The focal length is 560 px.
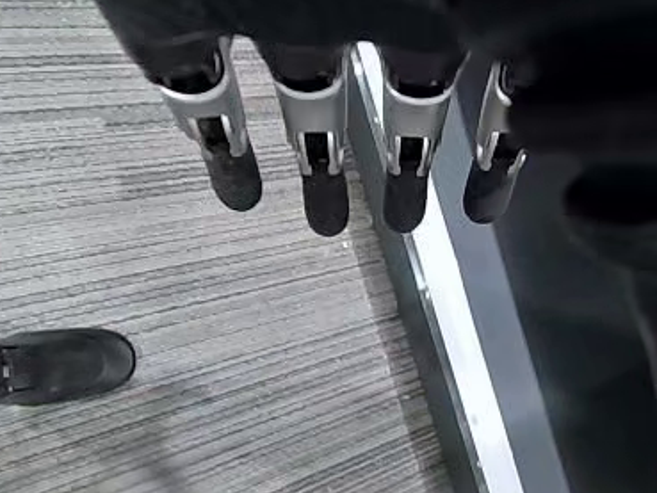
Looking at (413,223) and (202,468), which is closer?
(413,223)

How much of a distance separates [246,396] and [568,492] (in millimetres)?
333

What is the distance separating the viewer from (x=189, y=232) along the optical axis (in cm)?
58.0

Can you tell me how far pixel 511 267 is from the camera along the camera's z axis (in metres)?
0.54

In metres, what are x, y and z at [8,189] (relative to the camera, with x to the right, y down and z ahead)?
(-0.278, -0.046, 0.536)

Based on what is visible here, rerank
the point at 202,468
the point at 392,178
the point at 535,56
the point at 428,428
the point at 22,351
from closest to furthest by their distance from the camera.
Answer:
the point at 535,56
the point at 392,178
the point at 22,351
the point at 202,468
the point at 428,428

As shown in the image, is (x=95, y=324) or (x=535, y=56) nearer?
(x=535, y=56)

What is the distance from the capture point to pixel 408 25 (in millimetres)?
81

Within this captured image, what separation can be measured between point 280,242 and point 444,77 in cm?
48.4

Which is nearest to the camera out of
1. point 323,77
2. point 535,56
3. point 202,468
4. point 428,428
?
point 535,56

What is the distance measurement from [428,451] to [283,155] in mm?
370

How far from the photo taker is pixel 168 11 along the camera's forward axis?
0.08m

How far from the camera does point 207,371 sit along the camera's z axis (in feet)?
1.82

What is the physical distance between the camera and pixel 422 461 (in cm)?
60.8

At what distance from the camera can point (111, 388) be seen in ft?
1.71

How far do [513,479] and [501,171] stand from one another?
0.41m

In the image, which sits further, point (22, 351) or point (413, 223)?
point (22, 351)

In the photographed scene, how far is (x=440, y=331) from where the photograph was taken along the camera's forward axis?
1.637ft

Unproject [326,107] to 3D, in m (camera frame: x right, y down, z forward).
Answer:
(0.000, -0.034, 0.146)

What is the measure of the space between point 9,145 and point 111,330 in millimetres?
183

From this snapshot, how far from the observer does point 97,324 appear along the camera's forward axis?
0.53 m

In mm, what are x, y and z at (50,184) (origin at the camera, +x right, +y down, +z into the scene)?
(-247, -52, 548)

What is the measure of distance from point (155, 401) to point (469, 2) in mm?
534
